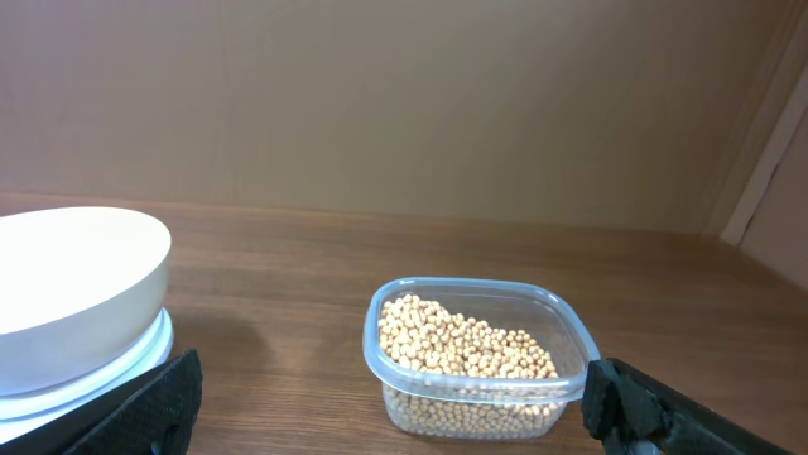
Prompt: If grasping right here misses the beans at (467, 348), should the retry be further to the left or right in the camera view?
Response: right

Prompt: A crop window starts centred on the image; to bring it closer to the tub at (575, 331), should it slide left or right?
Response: right

